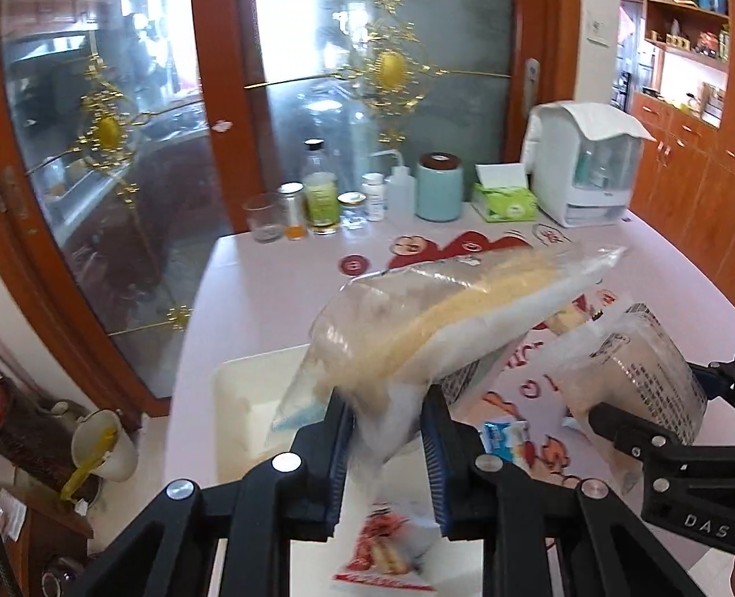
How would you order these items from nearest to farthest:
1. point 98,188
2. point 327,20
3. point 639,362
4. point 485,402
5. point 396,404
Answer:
point 396,404 → point 639,362 → point 485,402 → point 327,20 → point 98,188

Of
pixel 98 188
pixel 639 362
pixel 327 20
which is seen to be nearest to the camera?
pixel 639 362

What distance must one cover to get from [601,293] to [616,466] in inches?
20.46

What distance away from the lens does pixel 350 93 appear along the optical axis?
2.124 feet

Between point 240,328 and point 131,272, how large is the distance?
538 millimetres

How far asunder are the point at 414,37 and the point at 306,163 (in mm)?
359

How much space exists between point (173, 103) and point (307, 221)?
16.10 inches

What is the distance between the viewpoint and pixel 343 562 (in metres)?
0.280

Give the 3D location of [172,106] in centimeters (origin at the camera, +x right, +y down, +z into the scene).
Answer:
(-41.9, -41.1, 58.7)

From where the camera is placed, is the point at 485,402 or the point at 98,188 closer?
the point at 485,402

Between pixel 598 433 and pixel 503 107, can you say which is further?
pixel 503 107

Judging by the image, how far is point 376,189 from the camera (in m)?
0.716

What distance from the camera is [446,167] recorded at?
0.682 meters

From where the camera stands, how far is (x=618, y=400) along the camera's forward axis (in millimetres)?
135

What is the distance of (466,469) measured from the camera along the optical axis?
74 millimetres

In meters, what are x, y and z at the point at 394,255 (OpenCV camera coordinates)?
(0.051, -0.082, 0.667)

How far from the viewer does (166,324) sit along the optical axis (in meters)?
0.950

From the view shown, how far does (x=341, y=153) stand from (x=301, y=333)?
0.428 m

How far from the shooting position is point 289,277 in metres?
0.630

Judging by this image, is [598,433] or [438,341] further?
[598,433]

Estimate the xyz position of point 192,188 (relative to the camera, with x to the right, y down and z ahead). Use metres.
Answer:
(-0.407, -0.257, 0.720)

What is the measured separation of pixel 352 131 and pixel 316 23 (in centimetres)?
26.0

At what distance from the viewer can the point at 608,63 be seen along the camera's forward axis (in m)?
0.616
